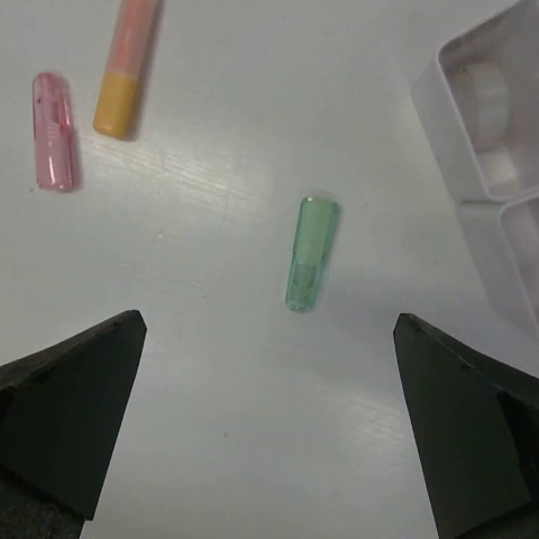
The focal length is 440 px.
1. How far must you still advance to be level with the orange highlighter @ [120, 84]? A rough figure will do.
8 inches
2. What's the distance from the claw tips to the translucent green highlighter @ [317, 213]? A rough figure will do.
7 inches
3. Relative to my fingertips, how far to the side is the orange highlighter @ [120, 84]? A rough figure will do.
left 4 inches
4. So is the white four-compartment tray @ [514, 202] left of the fingers, or right of them?
right
5. What is the depth gap between the gripper fingertips and the white four-compartment tray, along the approach direction only? A rough figure will do.
4 inches
